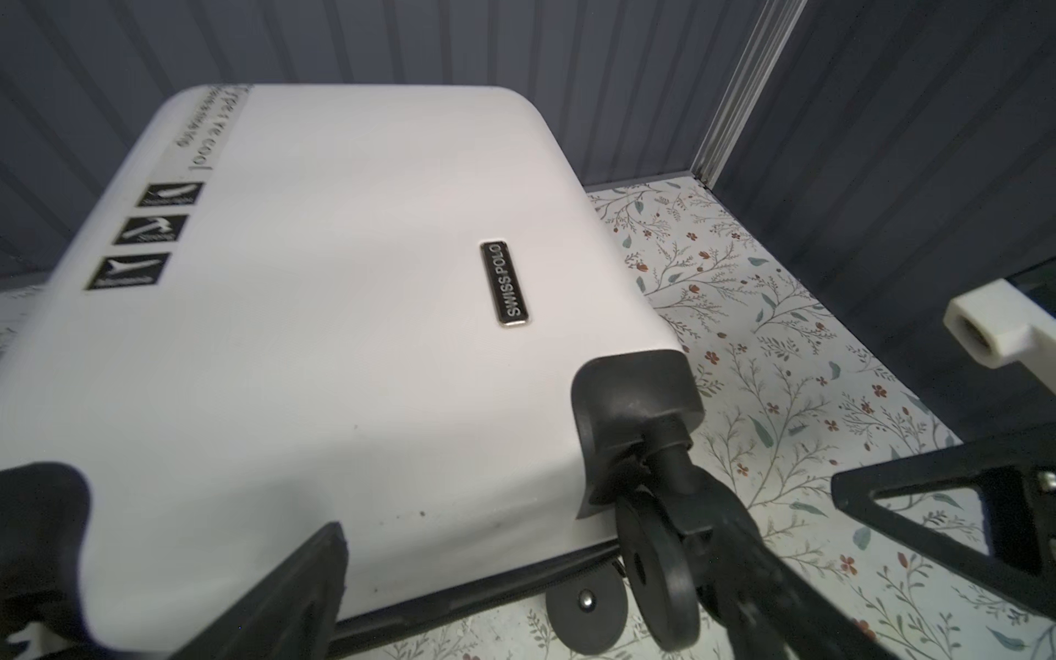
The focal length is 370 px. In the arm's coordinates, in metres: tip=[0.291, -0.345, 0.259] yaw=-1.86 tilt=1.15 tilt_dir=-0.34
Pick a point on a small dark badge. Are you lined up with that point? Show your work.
Small dark badge: pixel (511, 308)
Going straight down, the gripper lands at: (500, 600)
Gap right in the picture ≈ -0.003 m
Gap up in the picture ≈ 0.101 m
Picture right, in the arm's axes = (cos(yaw), sin(yaw)) = (cos(-1.86), sin(-1.86)) = (-0.285, -0.958)
Picture up, in the arm's axes = (-sin(yaw), cos(yaw)) = (0.958, -0.285)
Move = gap right × picture right + gap up × picture up = -0.003 × (-0.285, -0.958) + 0.101 × (0.958, -0.285) = (0.098, -0.026) m
Target = tip + move = (0.291, -0.345) + (0.098, -0.026) = (0.389, -0.371) m
Distance to move = √(0.098² + (-0.026)²) = 0.101 m
Lined up (within 0.02 m)? 0.101 ≥ 0.02, so no
